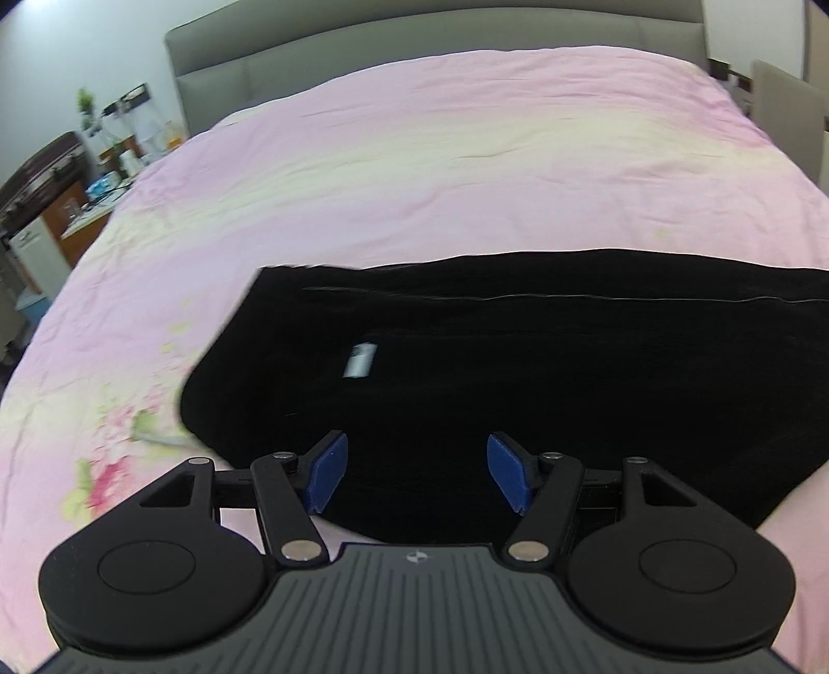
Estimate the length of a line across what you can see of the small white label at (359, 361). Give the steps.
Physical size ≈ 3.2 cm
Opposite edges: (354, 378), (366, 342)
Size in pixels = sqrt((366 - 354)^2 + (378 - 342)^2) = 38 px
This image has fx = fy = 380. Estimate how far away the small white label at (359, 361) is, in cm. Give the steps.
Distance = focal length * physical size / size in pixels = 380 * 3.2 / 38 = 32.0 cm
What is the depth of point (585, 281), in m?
0.330
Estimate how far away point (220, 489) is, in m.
0.085
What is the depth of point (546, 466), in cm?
9.6
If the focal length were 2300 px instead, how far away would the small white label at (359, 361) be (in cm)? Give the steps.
Distance = focal length * physical size / size in pixels = 2300 * 3.2 / 38 = 193.7 cm
